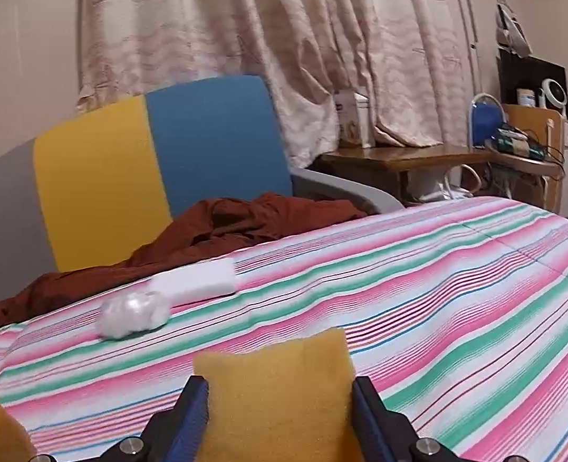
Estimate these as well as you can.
> Could you estimate how far the wooden side table @ (417, 159) is from the camera (m)? Round it.
About 0.89 m
> How far does the camera sit from the white foam block (m)? Round it.
About 0.33 m
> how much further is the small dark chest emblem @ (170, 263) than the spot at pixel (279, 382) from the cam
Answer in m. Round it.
I'd need a view that shows the small dark chest emblem, and this one doesn't.
> Measure the straight-line distance from the spot at pixel (449, 252) to the spot at pixel (454, 226). Answer in m. Round it.
About 0.09 m
> Taking depth into account, what's the distance between the spot at pixel (332, 280) and the spot at pixel (308, 25) (m)? Round it.
About 1.06 m
